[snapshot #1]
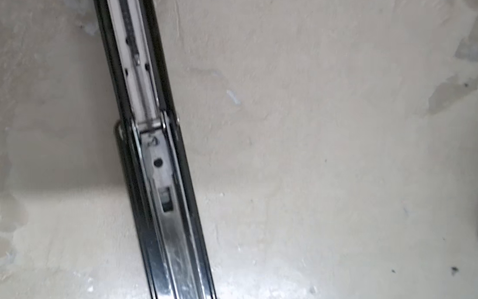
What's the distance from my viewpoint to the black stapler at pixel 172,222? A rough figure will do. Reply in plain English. Roughly 125 millimeters.
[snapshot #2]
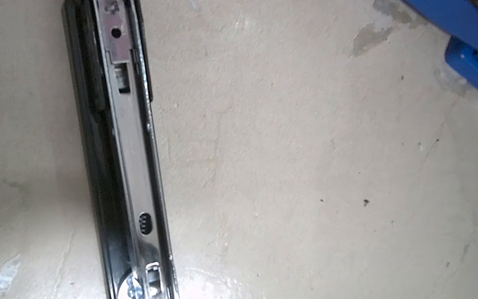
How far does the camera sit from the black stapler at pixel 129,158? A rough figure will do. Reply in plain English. The depth is 113 millimeters.
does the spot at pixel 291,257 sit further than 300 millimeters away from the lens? no
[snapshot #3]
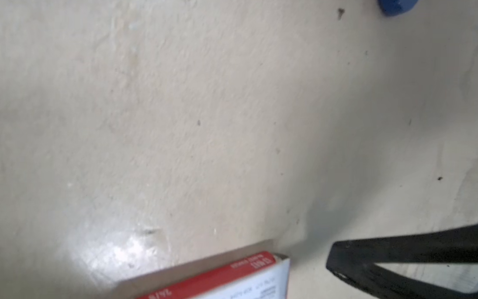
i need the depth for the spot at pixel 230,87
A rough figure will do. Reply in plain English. Approximately 110 millimeters.
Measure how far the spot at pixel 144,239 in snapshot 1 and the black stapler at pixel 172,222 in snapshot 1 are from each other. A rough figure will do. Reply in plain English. ~16 millimeters
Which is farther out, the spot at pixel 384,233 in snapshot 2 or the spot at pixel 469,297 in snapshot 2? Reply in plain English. The spot at pixel 469,297 in snapshot 2, by depth.
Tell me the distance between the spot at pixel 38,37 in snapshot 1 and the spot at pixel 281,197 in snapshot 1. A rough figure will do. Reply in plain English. 146 millimeters or so.
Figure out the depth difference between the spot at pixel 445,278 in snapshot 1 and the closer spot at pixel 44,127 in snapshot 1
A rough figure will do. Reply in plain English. 85 millimeters farther.
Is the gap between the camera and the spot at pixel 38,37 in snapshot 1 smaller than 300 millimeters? yes
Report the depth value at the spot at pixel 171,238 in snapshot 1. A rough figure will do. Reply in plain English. Looks like 125 millimeters.
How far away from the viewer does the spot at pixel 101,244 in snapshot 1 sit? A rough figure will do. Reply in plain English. I'd say 140 millimeters.
